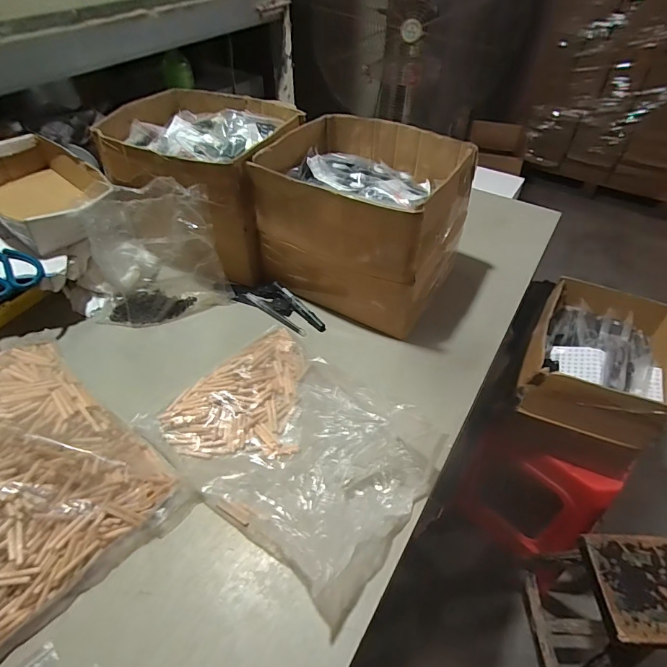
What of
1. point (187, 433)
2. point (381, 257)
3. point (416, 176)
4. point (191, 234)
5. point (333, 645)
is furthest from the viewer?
point (416, 176)

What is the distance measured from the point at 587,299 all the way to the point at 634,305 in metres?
0.096

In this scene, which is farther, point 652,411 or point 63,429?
point 652,411

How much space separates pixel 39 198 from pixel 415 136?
2.370 ft

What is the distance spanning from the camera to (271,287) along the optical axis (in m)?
0.781

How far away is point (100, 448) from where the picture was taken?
1.736 ft

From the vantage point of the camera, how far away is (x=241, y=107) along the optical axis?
2.675 ft

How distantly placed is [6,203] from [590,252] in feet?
7.966

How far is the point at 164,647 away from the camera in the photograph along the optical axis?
0.439m

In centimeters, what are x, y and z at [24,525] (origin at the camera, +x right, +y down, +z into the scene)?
(-34.7, 21.6, 47.2)

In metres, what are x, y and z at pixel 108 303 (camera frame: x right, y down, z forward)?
(-0.394, -0.052, 0.736)

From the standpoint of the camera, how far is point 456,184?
2.163 ft

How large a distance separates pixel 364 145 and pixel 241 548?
2.289 ft

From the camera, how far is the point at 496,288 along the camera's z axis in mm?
815

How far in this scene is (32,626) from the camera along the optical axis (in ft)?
1.484

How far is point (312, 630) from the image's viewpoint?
445 millimetres

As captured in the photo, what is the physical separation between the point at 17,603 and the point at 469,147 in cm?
86.2

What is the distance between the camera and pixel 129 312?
2.358 ft

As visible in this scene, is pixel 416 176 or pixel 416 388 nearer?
pixel 416 388

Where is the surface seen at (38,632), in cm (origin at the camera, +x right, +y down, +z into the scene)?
(-31.8, 32.3, 45.4)

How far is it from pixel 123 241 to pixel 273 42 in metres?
0.974

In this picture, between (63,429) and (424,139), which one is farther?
(424,139)

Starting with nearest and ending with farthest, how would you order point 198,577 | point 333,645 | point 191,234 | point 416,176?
point 333,645 → point 198,577 → point 191,234 → point 416,176
